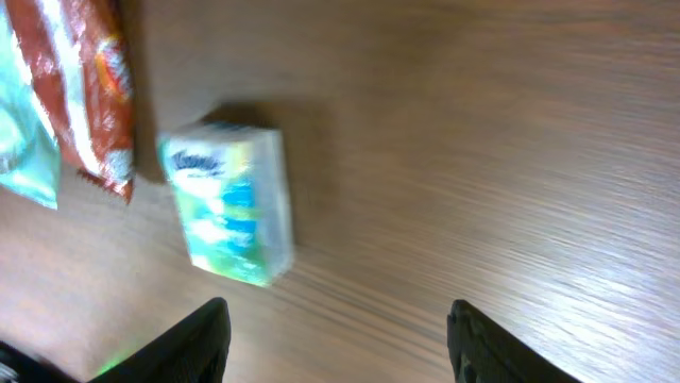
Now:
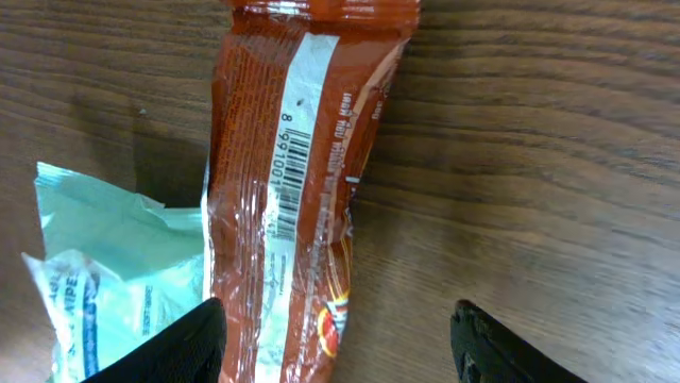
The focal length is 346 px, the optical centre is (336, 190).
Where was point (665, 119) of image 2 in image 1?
out of view
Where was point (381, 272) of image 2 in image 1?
[144, 38]
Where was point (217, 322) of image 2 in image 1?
on the gripper
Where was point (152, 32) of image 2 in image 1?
out of view
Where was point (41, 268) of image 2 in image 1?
out of view
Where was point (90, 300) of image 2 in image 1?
out of view
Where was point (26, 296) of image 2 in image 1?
out of view
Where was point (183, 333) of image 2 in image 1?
on the gripper
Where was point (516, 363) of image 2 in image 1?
on the gripper
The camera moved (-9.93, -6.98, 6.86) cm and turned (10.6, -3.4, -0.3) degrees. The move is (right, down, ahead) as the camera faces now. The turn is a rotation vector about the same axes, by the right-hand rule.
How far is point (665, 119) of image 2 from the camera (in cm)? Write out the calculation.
In image 1: out of view, so can't triangulate
Estimated depth: about 7.5 cm
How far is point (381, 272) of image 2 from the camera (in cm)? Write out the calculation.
In image 1: (144, 38)
Lens distortion: small
Corrected for the turn = (144, 38) rotated by (-10.6, 3.4, 0.3) degrees = (181, 112)
Shift in x = 181 - 381 = -200 px
Pixels from centre = 181 - 336 = -155 px
Depth = (focal length * move right - pixels from centre * move ahead) / shift = (346 * (-9.93) - (-155) * 6.86) / (-200) = (-3435.78 - (-1063.3)) / (-200) = -2372.48 / (-200) = 11.9 cm
